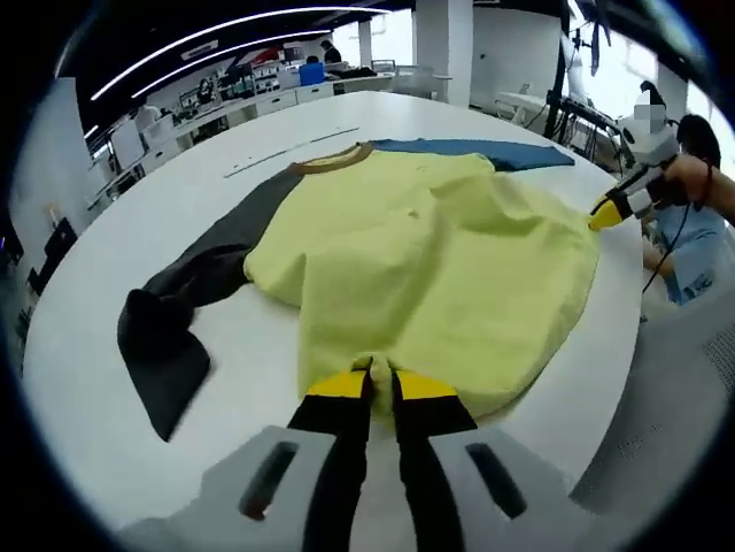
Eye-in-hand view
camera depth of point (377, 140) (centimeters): 38
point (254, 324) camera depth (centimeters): 16
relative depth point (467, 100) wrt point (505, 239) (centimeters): 337
